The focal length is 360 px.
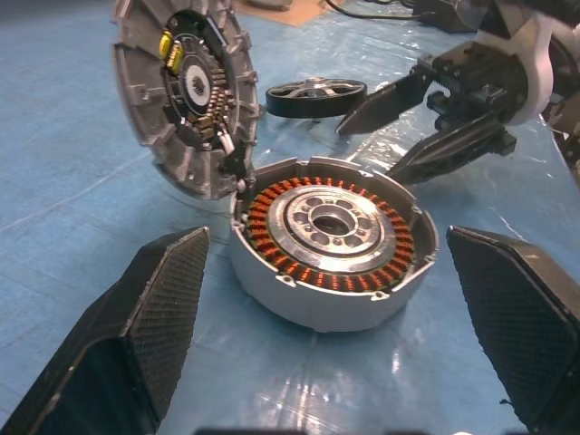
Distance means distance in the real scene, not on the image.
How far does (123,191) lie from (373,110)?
175 millimetres

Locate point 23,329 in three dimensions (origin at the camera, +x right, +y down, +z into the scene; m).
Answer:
(-0.099, 0.041, 0.130)

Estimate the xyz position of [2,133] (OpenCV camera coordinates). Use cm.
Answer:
(-18.5, -5.4, 22.5)

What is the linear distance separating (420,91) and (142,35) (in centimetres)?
20.8

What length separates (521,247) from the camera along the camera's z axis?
76mm

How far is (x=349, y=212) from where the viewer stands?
0.538 ft

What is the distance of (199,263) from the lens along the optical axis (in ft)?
0.323

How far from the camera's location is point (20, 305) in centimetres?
13.7

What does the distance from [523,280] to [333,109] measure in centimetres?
21.9

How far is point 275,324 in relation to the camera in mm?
149

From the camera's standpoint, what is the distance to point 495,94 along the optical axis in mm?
206

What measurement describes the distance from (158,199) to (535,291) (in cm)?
17.4

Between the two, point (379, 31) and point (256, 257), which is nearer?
point (256, 257)

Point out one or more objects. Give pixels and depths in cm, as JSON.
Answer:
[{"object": "spoked rotor", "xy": [317, 95], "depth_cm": 26.8}, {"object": "motor housing", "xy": [332, 246], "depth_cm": 14.5}]

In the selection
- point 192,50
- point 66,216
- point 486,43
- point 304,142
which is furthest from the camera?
point 304,142

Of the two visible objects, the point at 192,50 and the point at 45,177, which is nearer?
the point at 192,50

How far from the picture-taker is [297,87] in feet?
0.937

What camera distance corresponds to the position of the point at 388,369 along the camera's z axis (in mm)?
142
